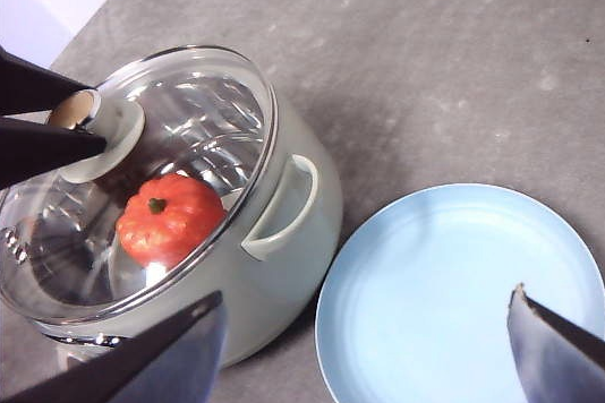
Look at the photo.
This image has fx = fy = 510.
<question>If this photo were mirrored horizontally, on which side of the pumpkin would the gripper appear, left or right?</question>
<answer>left</answer>
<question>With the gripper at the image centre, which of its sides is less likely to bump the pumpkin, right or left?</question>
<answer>right</answer>
